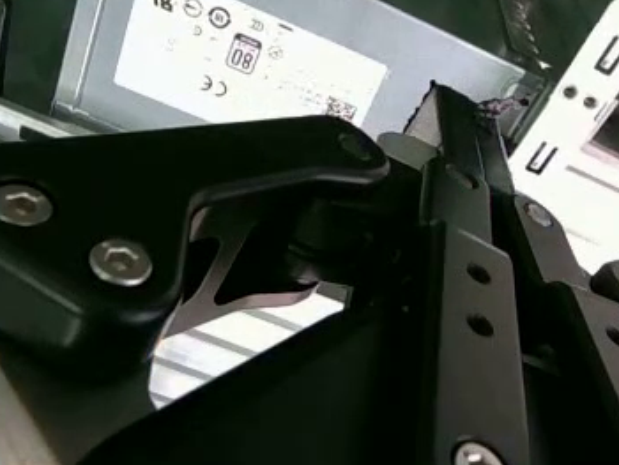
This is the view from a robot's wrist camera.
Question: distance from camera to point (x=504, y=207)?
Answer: 12.1 cm

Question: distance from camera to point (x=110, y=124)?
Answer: 23.8 cm

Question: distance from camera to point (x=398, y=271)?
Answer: 10.5 cm

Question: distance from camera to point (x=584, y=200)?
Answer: 40.9 cm

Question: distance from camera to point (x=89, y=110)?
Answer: 23.5 cm

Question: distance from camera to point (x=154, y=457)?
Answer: 6.4 cm

